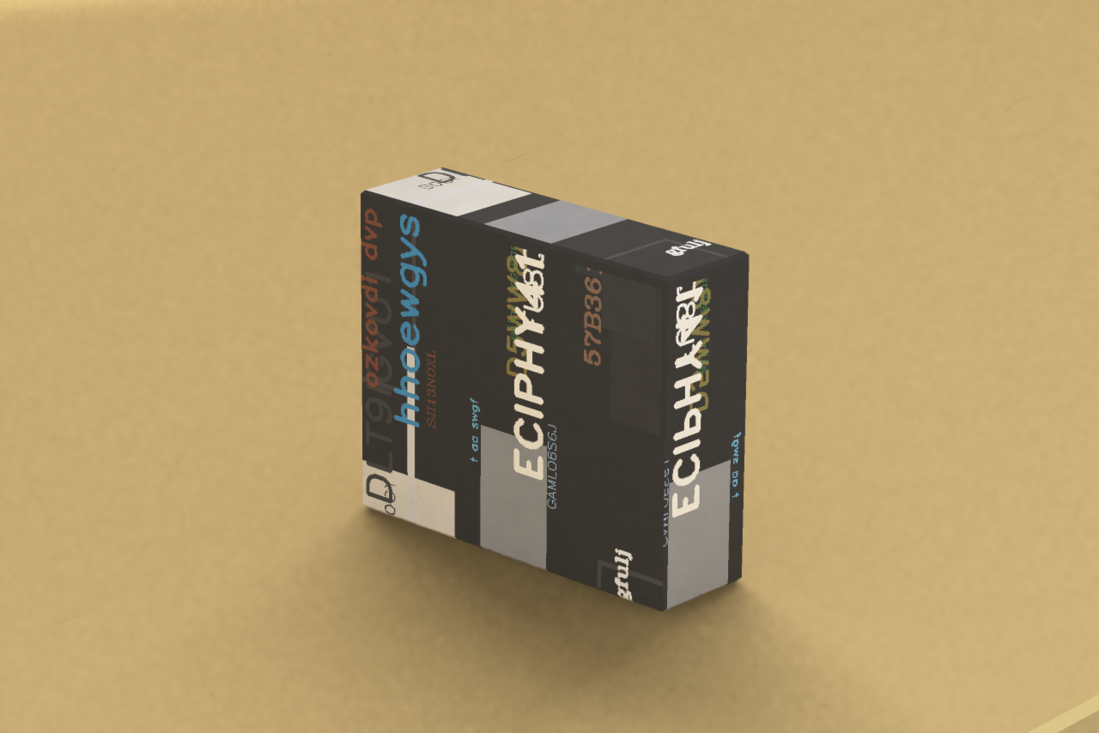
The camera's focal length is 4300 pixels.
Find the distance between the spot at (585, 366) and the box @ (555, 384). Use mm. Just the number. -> 11
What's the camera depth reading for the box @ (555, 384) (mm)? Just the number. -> 928
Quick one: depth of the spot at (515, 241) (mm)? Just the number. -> 925
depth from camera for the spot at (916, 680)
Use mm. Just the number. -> 889
